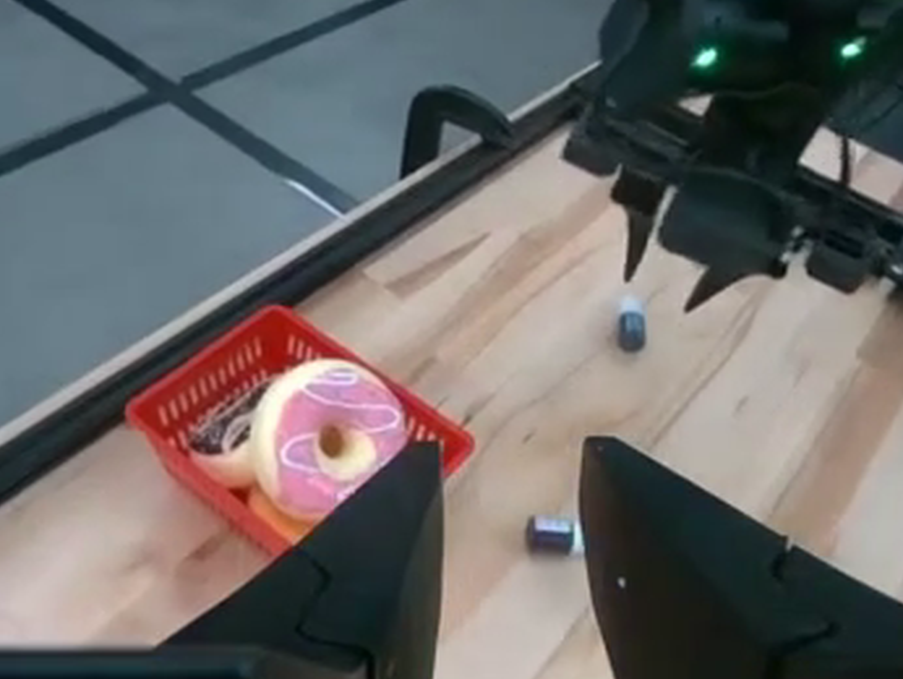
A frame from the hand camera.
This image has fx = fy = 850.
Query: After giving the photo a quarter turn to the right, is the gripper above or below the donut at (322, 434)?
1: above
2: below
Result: 2
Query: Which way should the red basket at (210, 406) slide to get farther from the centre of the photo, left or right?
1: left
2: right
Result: 1
